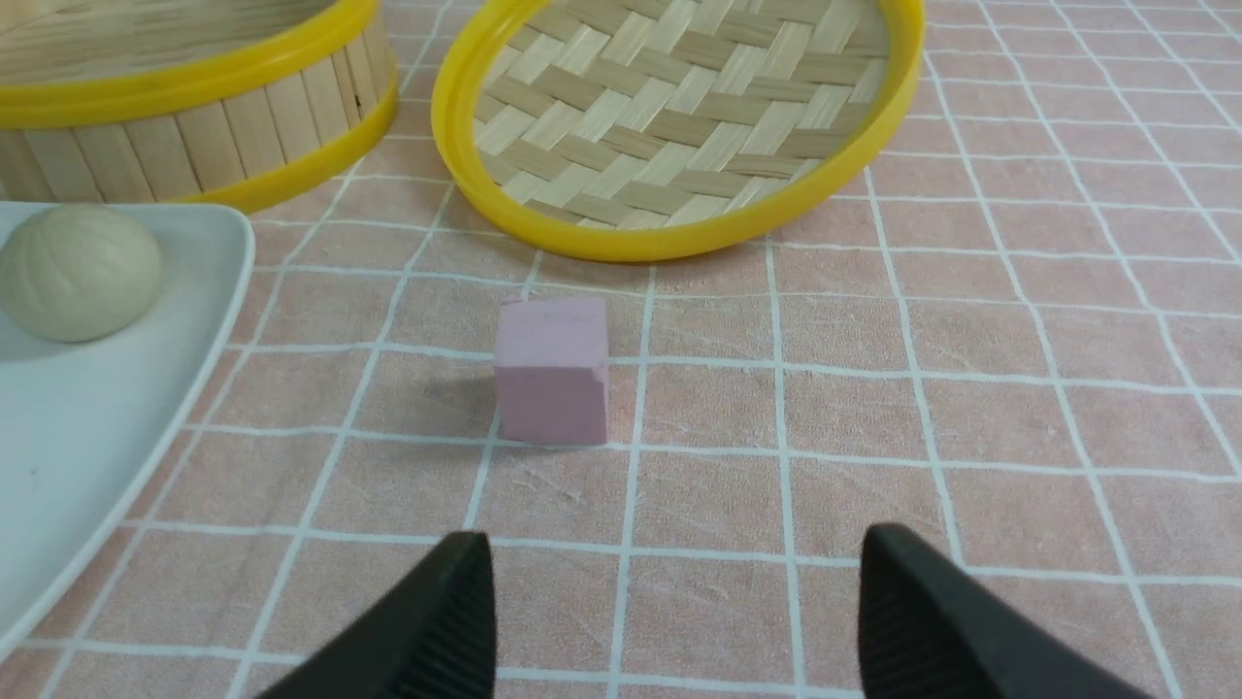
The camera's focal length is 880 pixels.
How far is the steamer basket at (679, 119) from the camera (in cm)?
40.1
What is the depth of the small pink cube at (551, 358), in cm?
28.3
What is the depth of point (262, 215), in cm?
39.0
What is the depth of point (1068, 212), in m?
0.39
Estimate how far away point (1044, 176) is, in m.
0.41
